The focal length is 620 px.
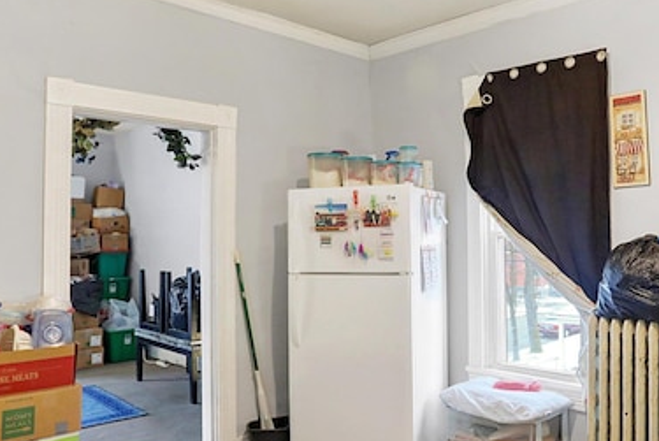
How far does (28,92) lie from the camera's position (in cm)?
304

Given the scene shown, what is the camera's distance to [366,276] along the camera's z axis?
3288mm

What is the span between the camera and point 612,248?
296cm

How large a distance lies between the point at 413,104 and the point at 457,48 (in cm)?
45

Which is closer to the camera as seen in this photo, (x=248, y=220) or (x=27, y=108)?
(x=27, y=108)

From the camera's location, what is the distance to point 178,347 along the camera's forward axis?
5479mm

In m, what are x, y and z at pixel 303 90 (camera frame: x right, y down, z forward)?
(-0.15, -0.80, 4.02)

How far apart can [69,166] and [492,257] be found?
228cm

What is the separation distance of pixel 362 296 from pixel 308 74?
155cm

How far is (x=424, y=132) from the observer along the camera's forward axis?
3915mm

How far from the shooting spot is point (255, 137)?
3798 mm

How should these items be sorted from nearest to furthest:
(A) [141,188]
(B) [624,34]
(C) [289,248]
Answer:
(B) [624,34], (C) [289,248], (A) [141,188]

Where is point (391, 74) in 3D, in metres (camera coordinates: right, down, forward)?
(0.42, -0.96, 4.19)

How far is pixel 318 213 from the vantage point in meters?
3.43

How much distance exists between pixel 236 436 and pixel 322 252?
120 cm

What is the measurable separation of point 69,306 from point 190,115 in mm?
1188

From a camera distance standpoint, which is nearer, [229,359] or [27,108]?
[27,108]

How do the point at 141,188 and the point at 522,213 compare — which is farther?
the point at 141,188

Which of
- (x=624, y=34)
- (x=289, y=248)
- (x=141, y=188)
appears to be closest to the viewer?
(x=624, y=34)

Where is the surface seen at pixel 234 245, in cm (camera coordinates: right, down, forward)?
(-53, 15, 364)

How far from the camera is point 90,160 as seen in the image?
7.39 m

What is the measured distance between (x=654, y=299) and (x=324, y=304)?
1695 millimetres

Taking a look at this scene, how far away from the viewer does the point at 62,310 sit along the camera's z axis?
2849 mm
